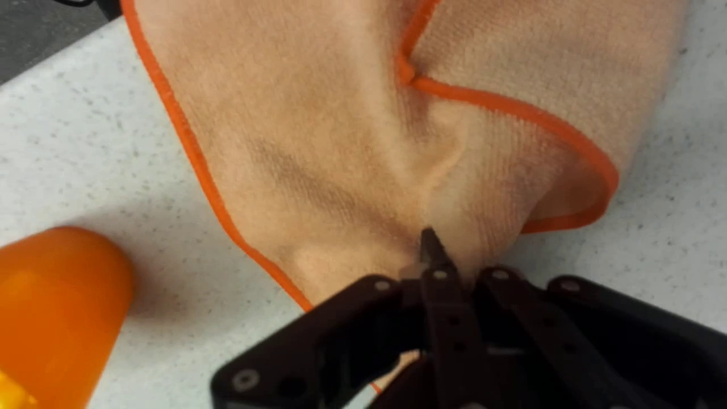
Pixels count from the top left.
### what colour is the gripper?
It's black.

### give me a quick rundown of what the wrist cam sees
A black gripper is at the bottom of the frame, right at a peach cloth with orange edging on a pale speckled surface. A shiny orange object with a rounded end is partly in view at the left. There's a dark grey area in the top left corner, past the edge of the surface.

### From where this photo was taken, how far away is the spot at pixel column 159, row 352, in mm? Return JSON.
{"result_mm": 233}

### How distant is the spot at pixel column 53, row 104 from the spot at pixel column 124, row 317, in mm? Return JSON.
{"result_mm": 95}

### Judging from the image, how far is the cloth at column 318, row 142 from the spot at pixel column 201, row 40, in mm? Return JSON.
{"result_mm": 54}

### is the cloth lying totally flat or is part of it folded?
Part of it is folded over and bunched up near the gripper.

